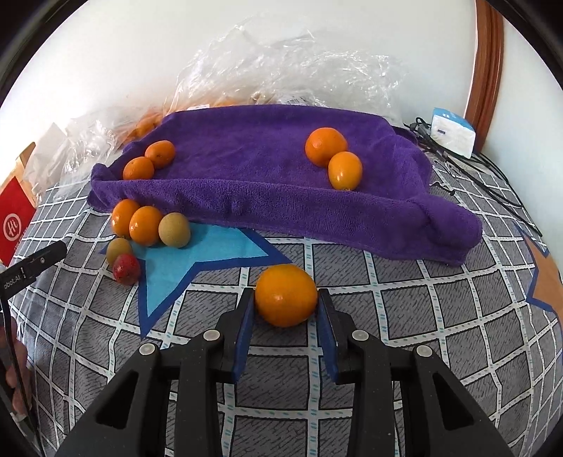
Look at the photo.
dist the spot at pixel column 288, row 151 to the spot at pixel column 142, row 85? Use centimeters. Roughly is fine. approx 45cm
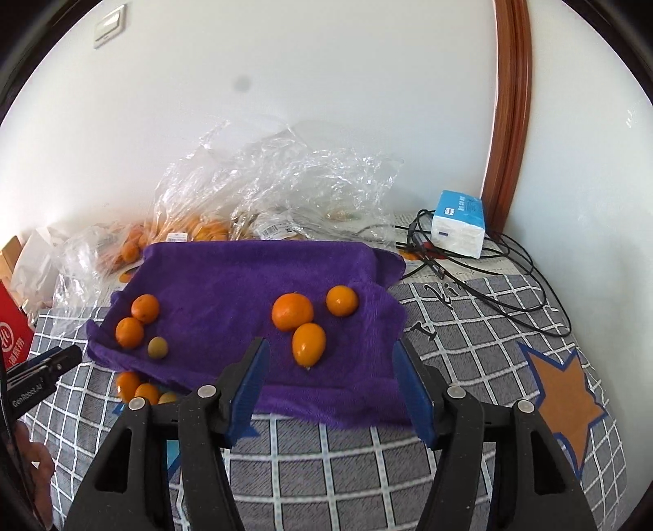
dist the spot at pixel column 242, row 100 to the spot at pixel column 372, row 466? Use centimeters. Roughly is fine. approx 52cm
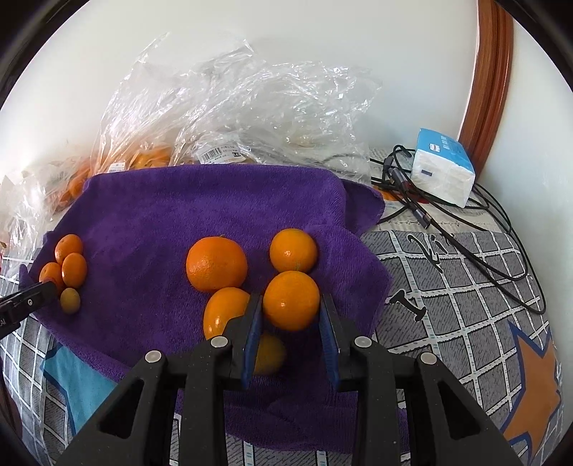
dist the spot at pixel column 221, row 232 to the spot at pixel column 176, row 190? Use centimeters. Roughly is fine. approx 9cm
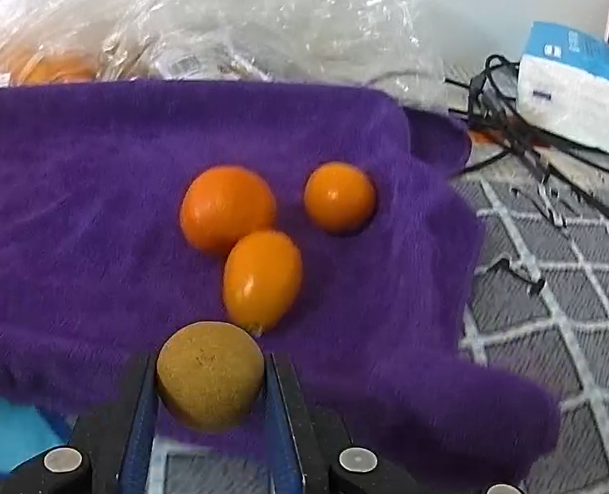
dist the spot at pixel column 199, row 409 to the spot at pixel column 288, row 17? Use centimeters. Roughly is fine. approx 33cm
